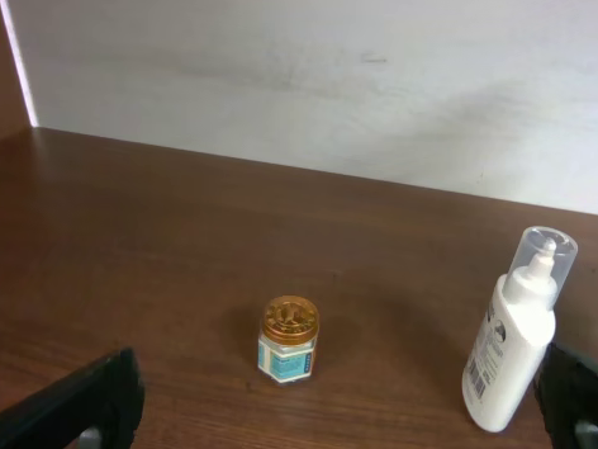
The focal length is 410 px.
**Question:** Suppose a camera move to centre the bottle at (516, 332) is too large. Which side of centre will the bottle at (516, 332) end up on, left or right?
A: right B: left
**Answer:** B: left

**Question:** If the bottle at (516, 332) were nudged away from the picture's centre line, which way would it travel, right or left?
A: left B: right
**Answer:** B: right

